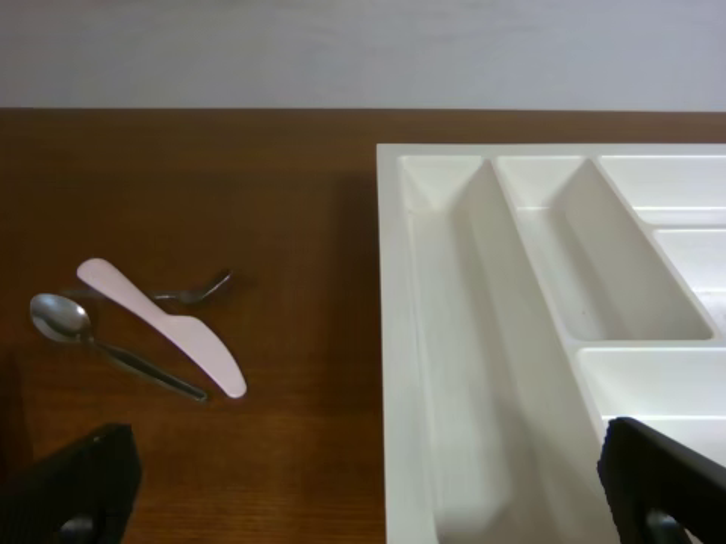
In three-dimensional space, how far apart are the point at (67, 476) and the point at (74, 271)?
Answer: 344 mm
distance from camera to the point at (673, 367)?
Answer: 244 mm
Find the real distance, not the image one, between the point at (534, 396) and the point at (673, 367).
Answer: 71 mm
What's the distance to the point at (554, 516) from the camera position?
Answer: 229 mm
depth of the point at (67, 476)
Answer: 75 mm
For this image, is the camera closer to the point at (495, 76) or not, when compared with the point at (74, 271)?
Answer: No
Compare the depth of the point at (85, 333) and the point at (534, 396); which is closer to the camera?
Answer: The point at (534, 396)
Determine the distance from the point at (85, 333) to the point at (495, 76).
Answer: 505 mm
